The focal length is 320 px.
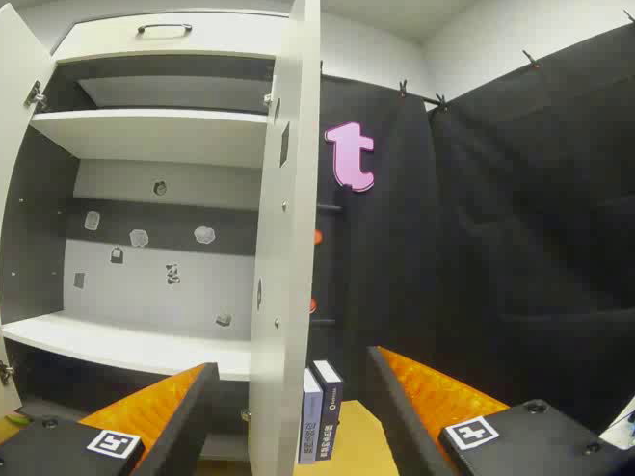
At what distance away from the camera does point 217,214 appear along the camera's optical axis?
59.8 cm

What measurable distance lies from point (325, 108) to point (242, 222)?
2.115 feet

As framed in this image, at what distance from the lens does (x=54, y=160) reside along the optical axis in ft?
1.383

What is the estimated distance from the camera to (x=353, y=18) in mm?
1785

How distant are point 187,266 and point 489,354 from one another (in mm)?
874

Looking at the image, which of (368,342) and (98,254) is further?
(368,342)

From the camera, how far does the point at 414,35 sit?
1.912 metres

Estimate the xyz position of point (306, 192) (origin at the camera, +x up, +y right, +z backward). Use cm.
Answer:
(3.2, -0.6, -19.0)

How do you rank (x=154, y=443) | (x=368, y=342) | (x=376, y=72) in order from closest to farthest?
1. (x=154, y=443)
2. (x=368, y=342)
3. (x=376, y=72)

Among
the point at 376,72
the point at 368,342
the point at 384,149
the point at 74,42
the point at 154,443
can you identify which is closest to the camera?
the point at 154,443

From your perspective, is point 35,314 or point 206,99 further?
point 206,99

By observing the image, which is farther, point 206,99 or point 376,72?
point 376,72

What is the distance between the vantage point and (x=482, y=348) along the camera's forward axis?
2.589 feet

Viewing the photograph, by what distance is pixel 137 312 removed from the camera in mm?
525

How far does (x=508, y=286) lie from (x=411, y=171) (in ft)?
1.793

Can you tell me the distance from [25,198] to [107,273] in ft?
0.811

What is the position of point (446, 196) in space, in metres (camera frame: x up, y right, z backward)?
(0.167, 0.472, -1.035)

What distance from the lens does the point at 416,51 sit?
6.215 ft

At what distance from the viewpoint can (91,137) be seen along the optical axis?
424 mm

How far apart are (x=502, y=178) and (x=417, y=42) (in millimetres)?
1959

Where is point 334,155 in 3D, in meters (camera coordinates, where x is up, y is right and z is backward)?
(0.302, 0.060, -0.963)

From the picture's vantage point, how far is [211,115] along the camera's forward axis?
42.0 cm

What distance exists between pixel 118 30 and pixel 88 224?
0.497 m
